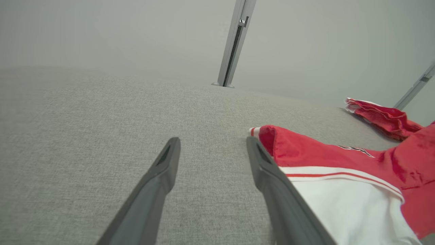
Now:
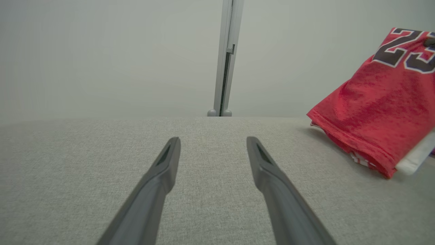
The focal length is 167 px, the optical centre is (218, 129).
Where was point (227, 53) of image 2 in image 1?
[239, 26]
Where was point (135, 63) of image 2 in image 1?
[144, 21]
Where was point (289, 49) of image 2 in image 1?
[302, 31]
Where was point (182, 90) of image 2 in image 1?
[189, 57]
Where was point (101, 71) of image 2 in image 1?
[108, 26]
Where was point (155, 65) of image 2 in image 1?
[164, 27]
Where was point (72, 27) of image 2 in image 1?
out of view
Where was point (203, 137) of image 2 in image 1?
[211, 100]
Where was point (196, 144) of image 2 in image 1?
[205, 104]
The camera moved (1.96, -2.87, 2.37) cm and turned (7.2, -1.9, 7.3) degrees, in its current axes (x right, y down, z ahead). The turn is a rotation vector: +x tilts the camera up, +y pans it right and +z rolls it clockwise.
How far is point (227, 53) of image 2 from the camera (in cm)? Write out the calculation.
Same point in image 1: (239, 26)
Lens distortion: small
With the camera's turn undone = (239, 26) rotated by (-7.2, 1.9, -7.3) degrees = (232, 51)
Disparity in x = 232 - 227 = 5 px, too small to triangulate
Depth: about 63.7 cm
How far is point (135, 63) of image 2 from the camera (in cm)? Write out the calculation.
Same point in image 1: (144, 21)
Lens distortion: small
With the camera's turn undone = (144, 21) rotated by (-7.2, 1.9, -7.3) degrees = (144, 59)
Disparity in x = 144 - 135 = 9 px, too small to triangulate
Depth: about 57.7 cm
